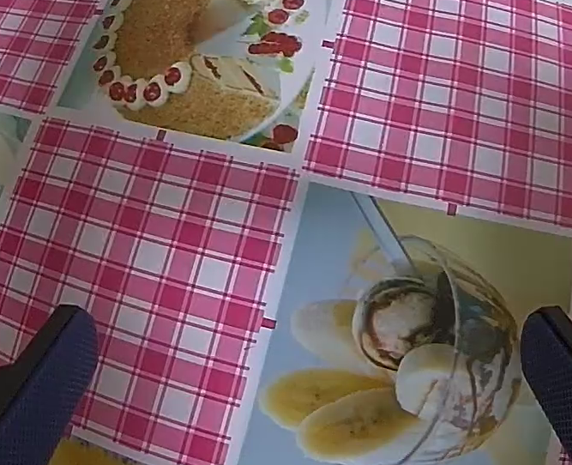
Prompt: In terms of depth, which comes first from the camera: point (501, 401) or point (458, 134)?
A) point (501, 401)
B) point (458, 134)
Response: A

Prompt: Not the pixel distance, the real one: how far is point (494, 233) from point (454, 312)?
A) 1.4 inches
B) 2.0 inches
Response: A

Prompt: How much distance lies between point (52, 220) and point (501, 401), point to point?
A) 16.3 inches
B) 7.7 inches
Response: B

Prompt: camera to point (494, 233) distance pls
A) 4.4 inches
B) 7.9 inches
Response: B

